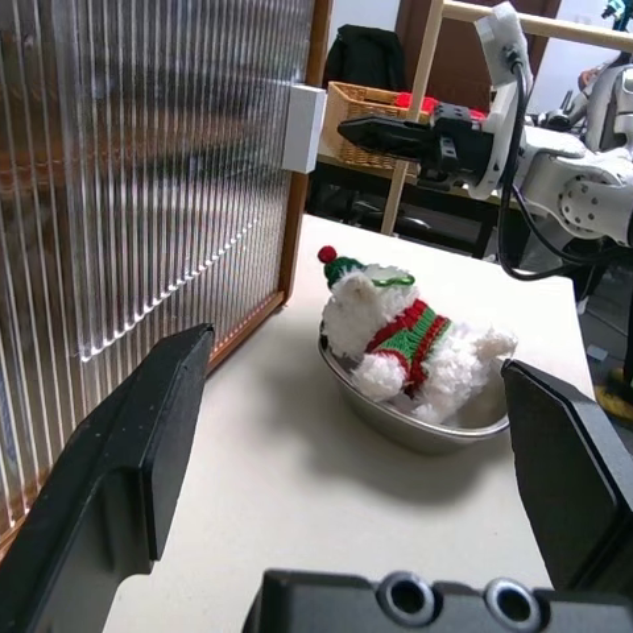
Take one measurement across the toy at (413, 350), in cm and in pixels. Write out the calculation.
Actual size ≈ 12.7 cm
Edge pixels: (330, 300), (481, 391)
Apparent size = sqrt((481 - 330)^2 + (391 - 300)^2) = 176 px
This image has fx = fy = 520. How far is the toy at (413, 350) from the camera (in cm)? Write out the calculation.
Depth = focal length * actual size / apparent size = 520 * 12.7 / 176 = 37.5 cm
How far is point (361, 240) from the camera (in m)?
0.739
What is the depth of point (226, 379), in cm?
39.8
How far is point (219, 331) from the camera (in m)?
0.379
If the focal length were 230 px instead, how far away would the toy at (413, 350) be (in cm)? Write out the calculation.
Depth = focal length * actual size / apparent size = 230 * 12.7 / 176 = 16.6 cm
